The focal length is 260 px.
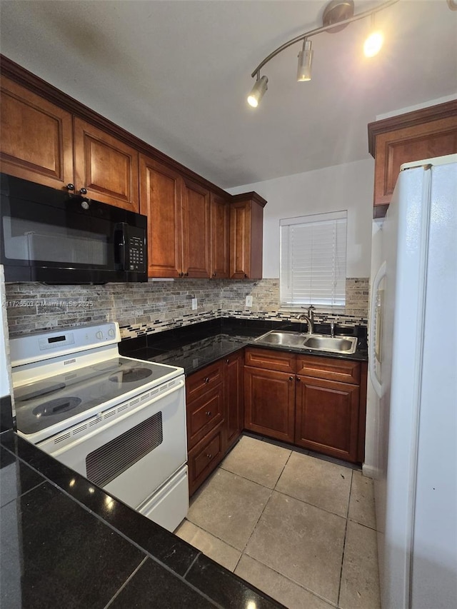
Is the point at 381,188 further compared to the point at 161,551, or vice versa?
the point at 381,188

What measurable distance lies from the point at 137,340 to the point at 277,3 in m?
1.96

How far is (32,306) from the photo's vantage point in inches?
54.5

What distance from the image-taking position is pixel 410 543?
0.76 metres

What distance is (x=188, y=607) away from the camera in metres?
0.38

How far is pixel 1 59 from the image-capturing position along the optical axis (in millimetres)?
1002

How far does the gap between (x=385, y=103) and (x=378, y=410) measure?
1.82m

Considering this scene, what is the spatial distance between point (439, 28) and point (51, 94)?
5.62 ft

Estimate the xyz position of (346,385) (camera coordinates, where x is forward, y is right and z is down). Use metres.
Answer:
(1.92, 0.87, 0.60)

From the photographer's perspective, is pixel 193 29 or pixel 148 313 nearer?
pixel 193 29

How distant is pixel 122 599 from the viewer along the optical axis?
1.28 feet

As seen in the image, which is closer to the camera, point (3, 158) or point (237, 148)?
point (3, 158)

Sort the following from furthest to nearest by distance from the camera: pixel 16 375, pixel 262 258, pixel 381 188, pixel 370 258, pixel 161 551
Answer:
pixel 262 258
pixel 370 258
pixel 381 188
pixel 16 375
pixel 161 551

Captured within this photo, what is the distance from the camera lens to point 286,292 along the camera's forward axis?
8.97 feet

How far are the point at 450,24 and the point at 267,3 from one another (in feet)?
2.60

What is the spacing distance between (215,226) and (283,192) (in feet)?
2.77

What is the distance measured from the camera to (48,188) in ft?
3.70

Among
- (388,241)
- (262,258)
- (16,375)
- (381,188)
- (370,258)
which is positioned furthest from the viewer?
(262,258)

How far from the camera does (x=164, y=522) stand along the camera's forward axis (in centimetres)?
135

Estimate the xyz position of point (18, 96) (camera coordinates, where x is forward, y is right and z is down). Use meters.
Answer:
(1.09, -0.88, -0.87)

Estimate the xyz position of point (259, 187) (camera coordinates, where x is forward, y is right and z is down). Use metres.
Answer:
(2.80, 0.34, -1.26)

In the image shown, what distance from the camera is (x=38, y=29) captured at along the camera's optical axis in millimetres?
1064

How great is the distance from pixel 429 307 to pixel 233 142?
6.00ft
